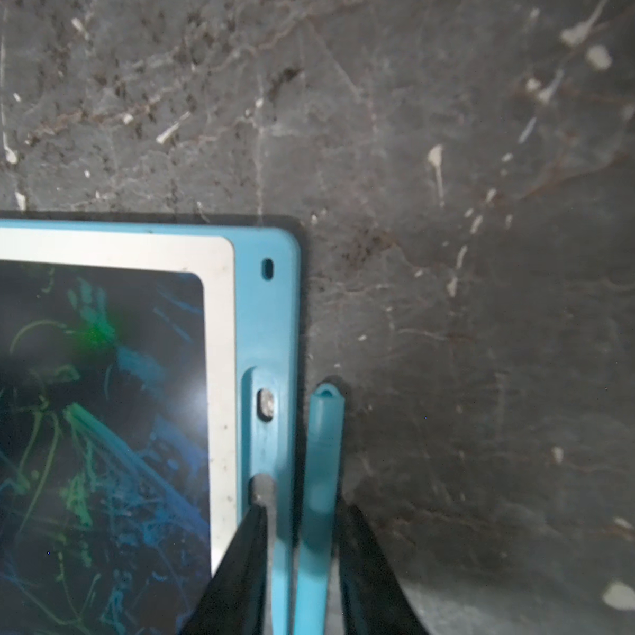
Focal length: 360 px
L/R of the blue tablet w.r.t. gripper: left
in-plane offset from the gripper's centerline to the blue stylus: right 0.003 metres and up 0.030 metres
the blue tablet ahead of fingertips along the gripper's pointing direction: 0.029 metres
